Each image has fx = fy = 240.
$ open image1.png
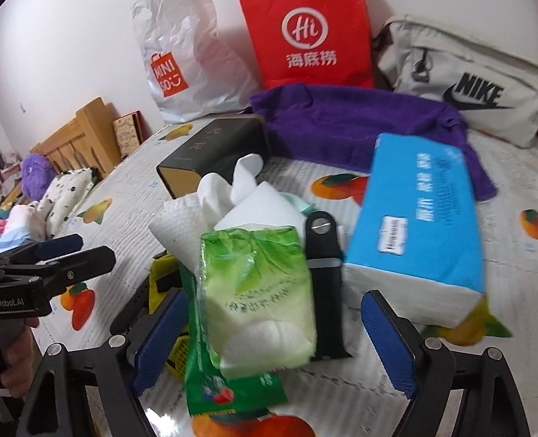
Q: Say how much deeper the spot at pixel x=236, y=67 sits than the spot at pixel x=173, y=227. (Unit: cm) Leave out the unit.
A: 27.6
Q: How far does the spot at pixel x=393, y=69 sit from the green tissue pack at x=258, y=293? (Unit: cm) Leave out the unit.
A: 45.2
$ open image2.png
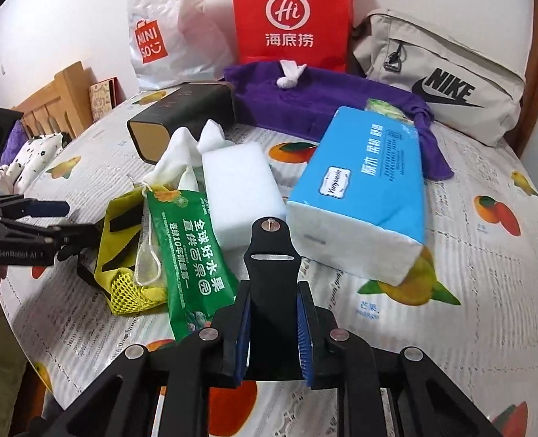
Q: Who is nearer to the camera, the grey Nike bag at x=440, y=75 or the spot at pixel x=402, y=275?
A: spot at pixel x=402, y=275
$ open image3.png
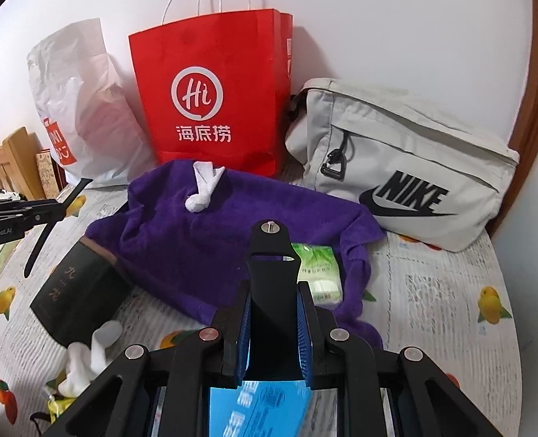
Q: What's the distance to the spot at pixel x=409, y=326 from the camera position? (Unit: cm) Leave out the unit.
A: 22.0
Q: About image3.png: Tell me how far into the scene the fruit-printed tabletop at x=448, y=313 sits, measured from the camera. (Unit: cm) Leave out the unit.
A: 22.5
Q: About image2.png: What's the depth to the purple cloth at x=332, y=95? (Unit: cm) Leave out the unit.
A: 37.4
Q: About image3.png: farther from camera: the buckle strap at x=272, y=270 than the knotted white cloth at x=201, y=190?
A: no
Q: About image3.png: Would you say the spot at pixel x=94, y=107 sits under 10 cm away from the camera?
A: no
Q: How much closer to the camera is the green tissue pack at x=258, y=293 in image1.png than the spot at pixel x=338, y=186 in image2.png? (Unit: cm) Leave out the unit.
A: 2.8
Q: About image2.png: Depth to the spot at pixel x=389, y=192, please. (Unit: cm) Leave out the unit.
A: 13.9
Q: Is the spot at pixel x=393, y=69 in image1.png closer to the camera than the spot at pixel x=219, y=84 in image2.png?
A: no
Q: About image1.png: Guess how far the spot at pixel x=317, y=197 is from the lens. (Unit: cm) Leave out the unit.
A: 24.7
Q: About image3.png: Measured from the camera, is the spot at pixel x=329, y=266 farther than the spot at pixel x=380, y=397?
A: yes
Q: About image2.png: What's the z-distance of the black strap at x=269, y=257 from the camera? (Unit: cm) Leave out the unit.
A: 11.5
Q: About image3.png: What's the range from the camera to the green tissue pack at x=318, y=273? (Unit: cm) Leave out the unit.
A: 24.1
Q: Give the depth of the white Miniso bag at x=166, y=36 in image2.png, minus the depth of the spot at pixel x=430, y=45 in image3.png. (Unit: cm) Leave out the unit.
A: 8.4
